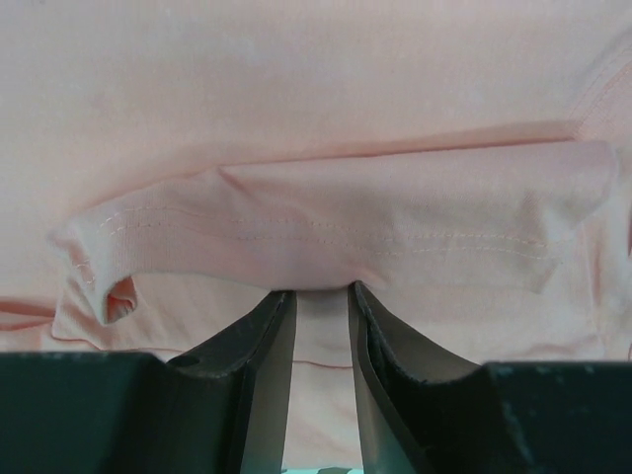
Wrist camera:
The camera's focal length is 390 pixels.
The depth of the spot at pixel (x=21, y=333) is 0.153 m.
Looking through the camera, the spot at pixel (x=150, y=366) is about 0.035 m away.
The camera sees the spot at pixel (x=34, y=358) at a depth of 0.034 m.
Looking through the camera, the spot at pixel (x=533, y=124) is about 0.141 m away.
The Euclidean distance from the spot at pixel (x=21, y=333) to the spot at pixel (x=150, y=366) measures 0.160 m.
